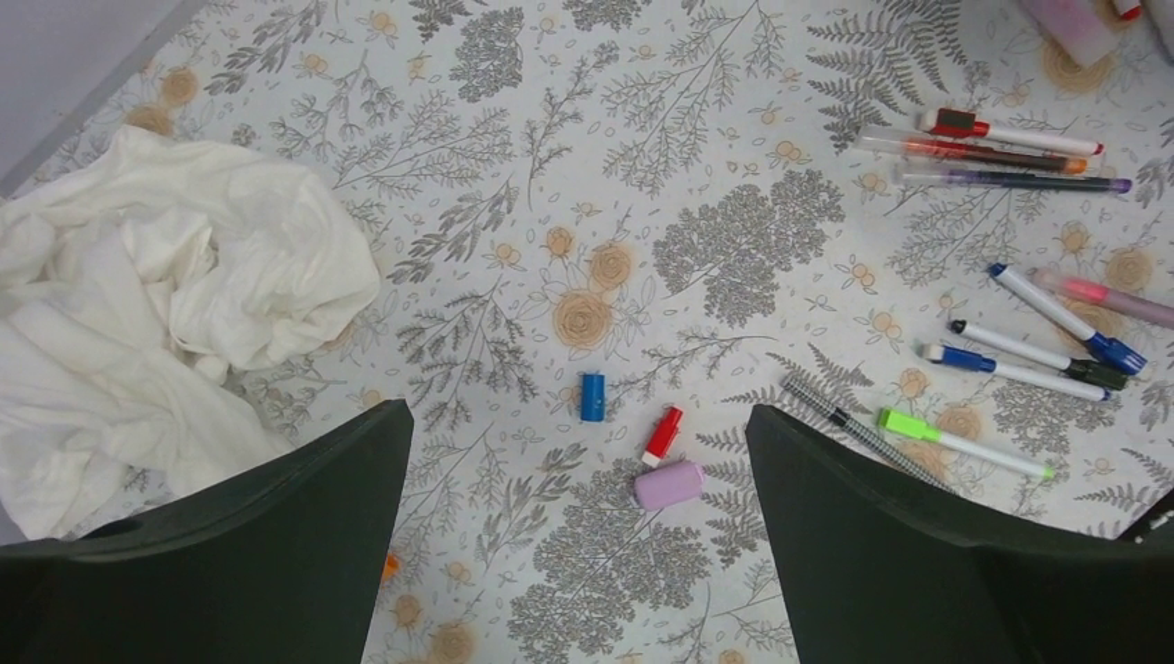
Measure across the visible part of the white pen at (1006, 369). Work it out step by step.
Real size ≈ 11.6 cm
Edges: (922, 350), (1110, 394)
Size in pixels = √((1110 - 922)² + (394 - 350)²) = 193 px
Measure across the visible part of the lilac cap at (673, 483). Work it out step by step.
Real size ≈ 4.6 cm
Edges: (635, 495), (704, 474)
Size in pixels = √((704 - 635)² + (495 - 474)²) = 72 px
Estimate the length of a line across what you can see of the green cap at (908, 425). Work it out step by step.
Real size ≈ 3.9 cm
Edges: (879, 415), (937, 436)
Size in pixels = √((937 - 879)² + (436 - 415)²) = 62 px
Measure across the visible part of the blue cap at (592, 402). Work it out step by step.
Real size ≈ 3.1 cm
Edges: (592, 374), (592, 421)
Size in pixels = 421 - 374 = 47 px
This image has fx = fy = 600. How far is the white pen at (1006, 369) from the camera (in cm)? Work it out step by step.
Depth = focal length × real size / size in pixels = 600 × 11.6 / 193 = 36.1 cm
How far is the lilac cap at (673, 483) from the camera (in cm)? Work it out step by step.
Depth = focal length × real size / size in pixels = 600 × 4.6 / 72 = 38.3 cm
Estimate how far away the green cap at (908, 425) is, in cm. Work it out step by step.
Depth = focal length × real size / size in pixels = 600 × 3.9 / 62 = 37.7 cm
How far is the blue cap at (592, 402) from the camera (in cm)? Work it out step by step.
Depth = focal length × real size / size in pixels = 600 × 3.1 / 47 = 39.6 cm
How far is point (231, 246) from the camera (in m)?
0.38
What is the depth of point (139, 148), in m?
0.42
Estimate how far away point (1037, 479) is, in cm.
37.7
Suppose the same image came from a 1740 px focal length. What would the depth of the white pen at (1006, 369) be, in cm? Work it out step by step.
Depth = focal length × real size / size in pixels = 1740 × 11.6 / 193 = 104.6 cm
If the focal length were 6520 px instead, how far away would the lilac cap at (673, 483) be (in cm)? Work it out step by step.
Depth = focal length × real size / size in pixels = 6520 × 4.6 / 72 = 416.6 cm
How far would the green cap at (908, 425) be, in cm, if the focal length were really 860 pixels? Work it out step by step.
Depth = focal length × real size / size in pixels = 860 × 3.9 / 62 = 54.1 cm
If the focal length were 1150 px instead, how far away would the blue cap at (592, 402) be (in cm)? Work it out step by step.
Depth = focal length × real size / size in pixels = 1150 × 3.1 / 47 = 75.9 cm
